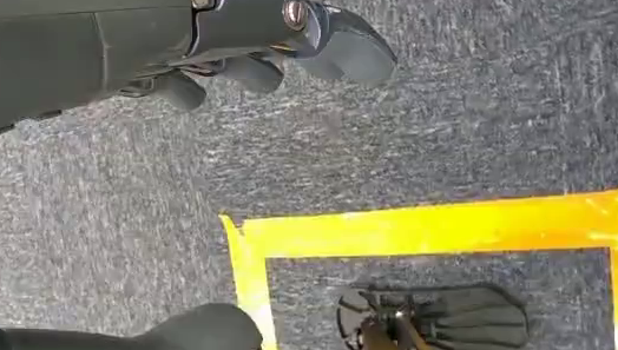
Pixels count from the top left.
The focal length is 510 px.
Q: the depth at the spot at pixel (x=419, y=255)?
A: 0.658 metres
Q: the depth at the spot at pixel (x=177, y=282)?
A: 0.860 metres
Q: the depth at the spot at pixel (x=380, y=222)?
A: 0.678 metres
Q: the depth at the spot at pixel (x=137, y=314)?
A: 0.920 metres
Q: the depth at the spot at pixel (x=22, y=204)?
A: 1.042 metres
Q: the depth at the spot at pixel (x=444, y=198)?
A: 0.637 metres
